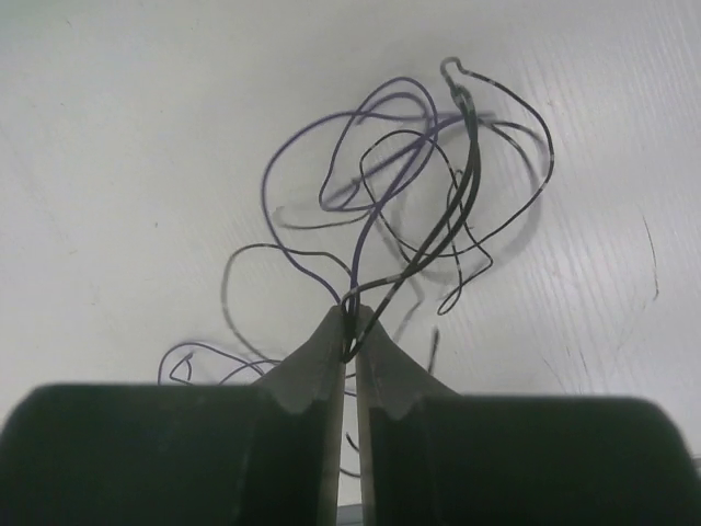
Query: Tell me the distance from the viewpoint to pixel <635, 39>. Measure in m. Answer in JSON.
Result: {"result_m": 0.202}
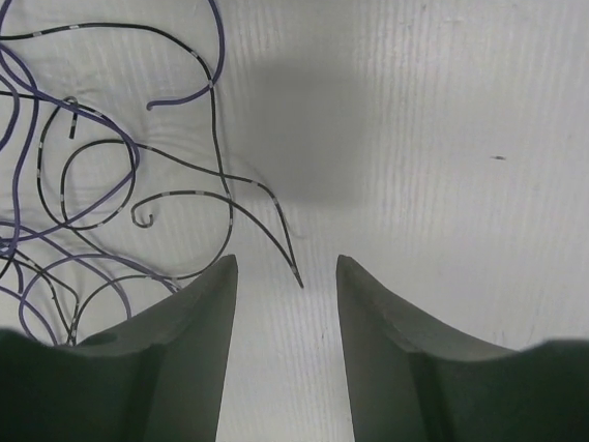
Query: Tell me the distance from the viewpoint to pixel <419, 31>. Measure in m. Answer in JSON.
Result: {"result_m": 0.151}
